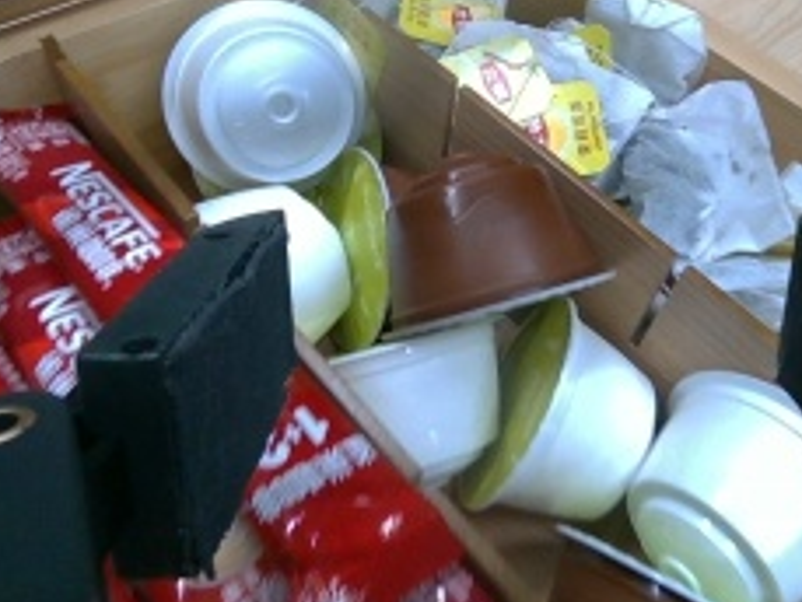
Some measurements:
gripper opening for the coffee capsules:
3.3 centimeters
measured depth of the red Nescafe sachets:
14.8 centimeters
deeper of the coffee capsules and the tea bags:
the tea bags
